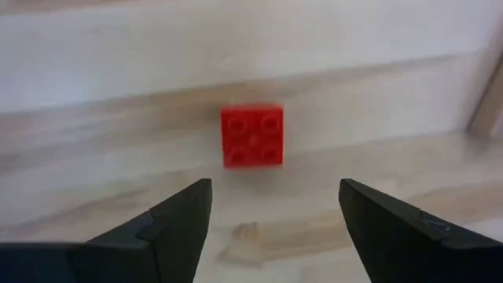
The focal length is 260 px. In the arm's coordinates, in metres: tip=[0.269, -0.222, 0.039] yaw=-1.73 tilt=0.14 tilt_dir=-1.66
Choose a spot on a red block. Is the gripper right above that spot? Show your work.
Red block: at (251, 137)
Going straight down, the gripper lands at: (263, 158)
Error right in the image ≈ -0.007 m
Error up in the image ≈ 0.013 m
Image right, in the arm's axes = (cos(yaw), sin(yaw)) = (cos(-1.73), sin(-1.73)) = (-0.159, -0.987)
Image up, in the arm's axes = (-sin(yaw), cos(yaw)) = (0.987, -0.159)
Move = error right × image right + error up × image up = -0.007 × (-0.159, -0.987) + 0.013 × (0.987, -0.159) = (0.014, 0.005) m
Goal = tip + move = (0.269, -0.222) + (0.014, 0.005) = (0.283, -0.217) m
Distance to move = √(0.014² + 0.005²) = 0.015 m
Lined up (within 0.02 m)? 0.015 < 0.02, so yes
